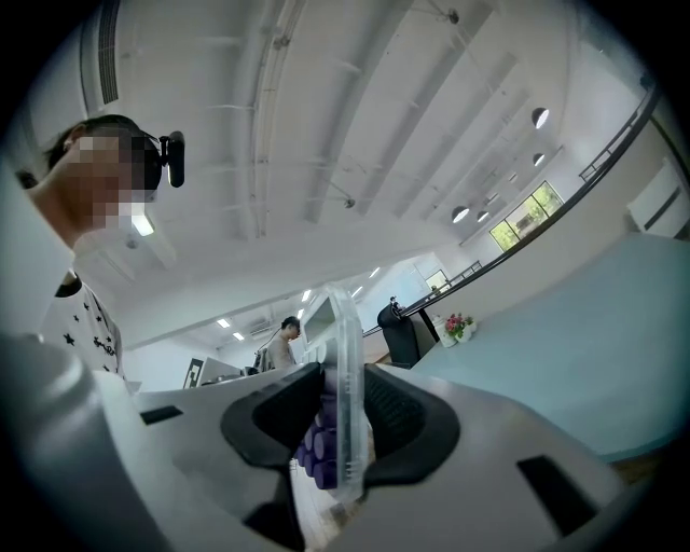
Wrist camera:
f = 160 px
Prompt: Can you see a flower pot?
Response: Yes

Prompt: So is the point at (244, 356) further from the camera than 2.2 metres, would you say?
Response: Yes

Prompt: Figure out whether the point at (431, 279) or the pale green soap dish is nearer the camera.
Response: Not in this picture

